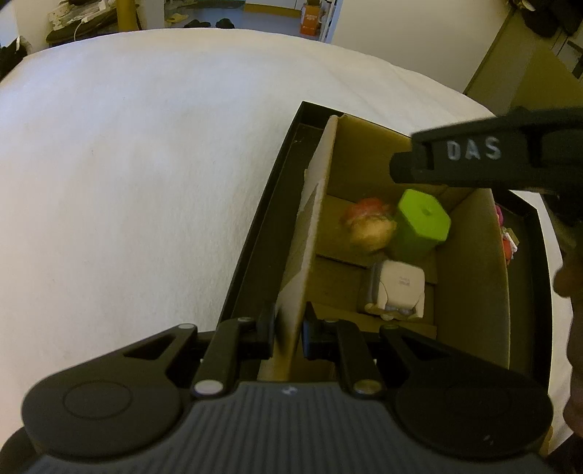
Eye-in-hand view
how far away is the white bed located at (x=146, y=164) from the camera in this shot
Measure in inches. 10.2 inches
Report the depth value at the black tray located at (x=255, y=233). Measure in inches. 8.7 inches
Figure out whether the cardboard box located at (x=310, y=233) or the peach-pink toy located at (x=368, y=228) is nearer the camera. The cardboard box
